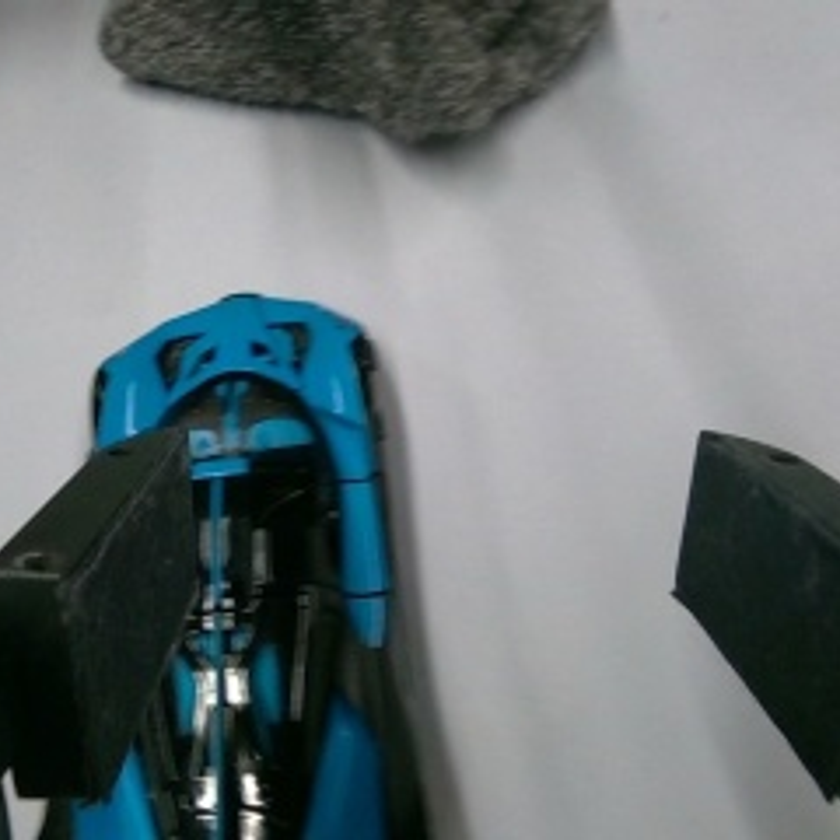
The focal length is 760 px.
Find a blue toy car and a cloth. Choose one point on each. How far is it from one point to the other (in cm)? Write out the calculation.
Blue toy car: pixel (274, 757), depth ≈ 12.8 cm
Cloth: pixel (421, 64), depth ≈ 21.0 cm
Gap in the image plane ≈ 15.8 cm
Depth gap = 21.0 − 12.8 = 8.2 cm
Distance = √(gap in the image plane² + depth gap²) = √(15.8² + 8.2²) = 17.8 cm
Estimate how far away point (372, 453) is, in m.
0.166
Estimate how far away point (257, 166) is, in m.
0.248
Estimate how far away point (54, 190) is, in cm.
25.1
